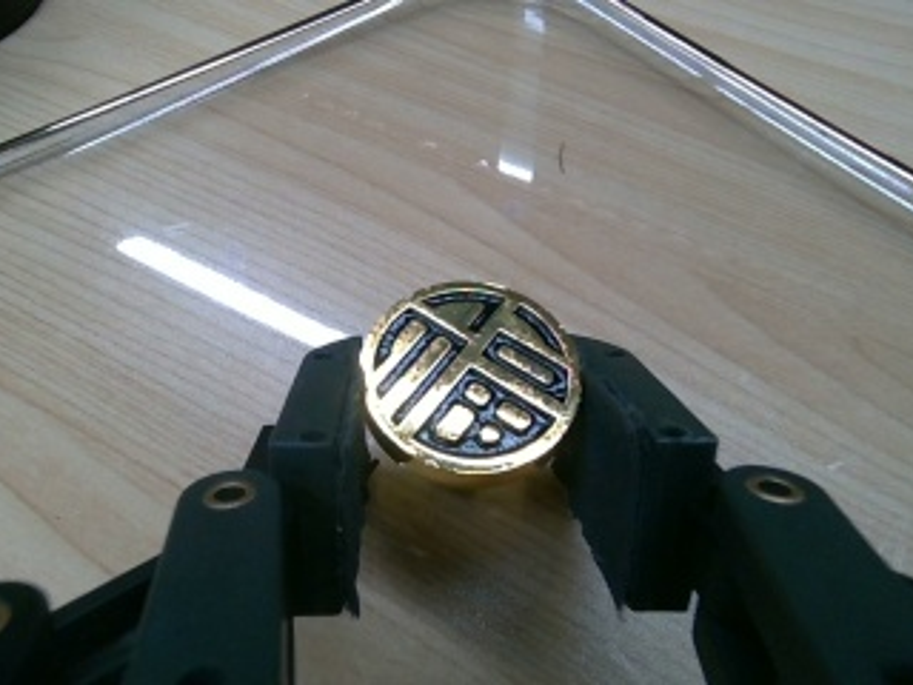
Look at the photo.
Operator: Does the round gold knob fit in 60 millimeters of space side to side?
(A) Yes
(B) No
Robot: A
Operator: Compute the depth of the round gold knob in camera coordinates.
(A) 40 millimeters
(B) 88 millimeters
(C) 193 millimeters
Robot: B
